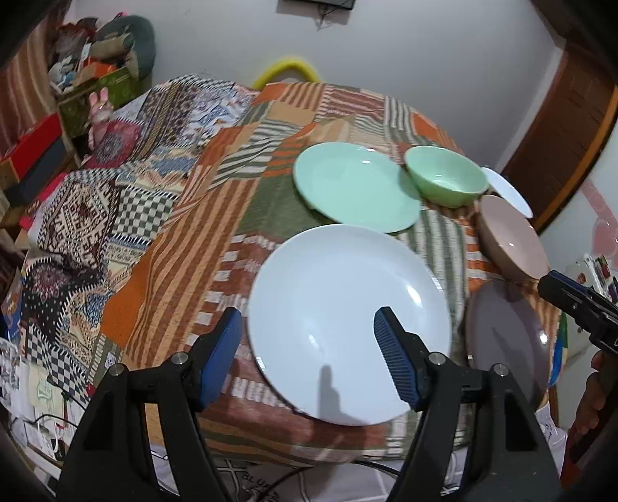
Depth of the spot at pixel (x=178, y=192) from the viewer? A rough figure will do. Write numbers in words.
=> four hundred twenty-five millimetres
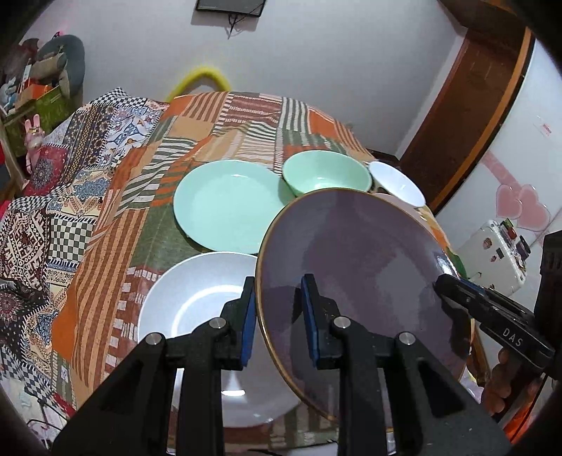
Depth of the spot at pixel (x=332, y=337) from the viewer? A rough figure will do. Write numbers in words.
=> seventy-two millimetres
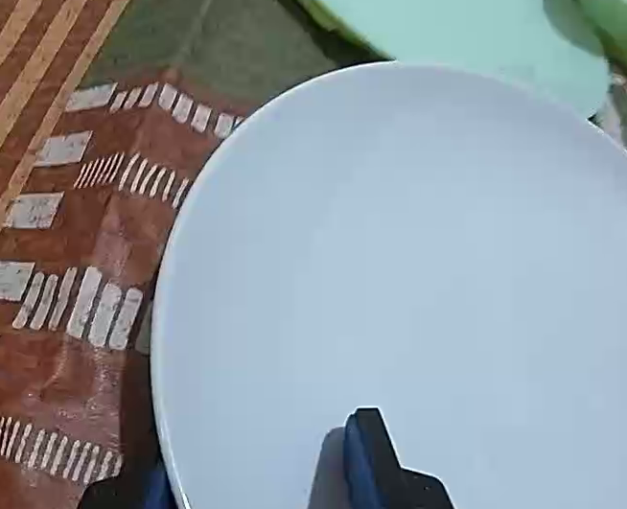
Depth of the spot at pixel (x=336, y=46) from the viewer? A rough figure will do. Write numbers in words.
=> two hundred sixteen millimetres
